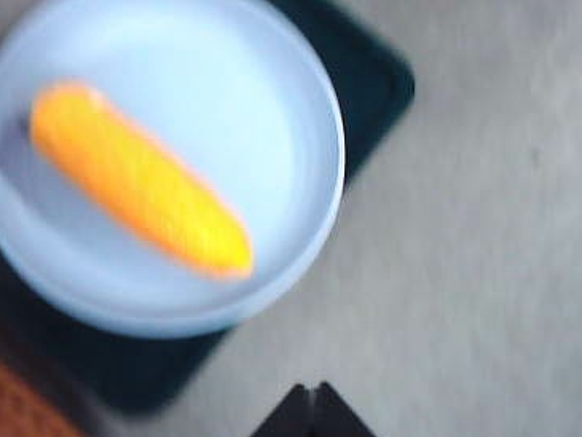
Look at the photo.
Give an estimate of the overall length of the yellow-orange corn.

It's about 14.9 centimetres long.

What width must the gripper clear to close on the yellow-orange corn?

4.5 centimetres or so.

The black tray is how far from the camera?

39.9 centimetres or so.

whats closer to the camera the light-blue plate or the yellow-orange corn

Should be the yellow-orange corn.

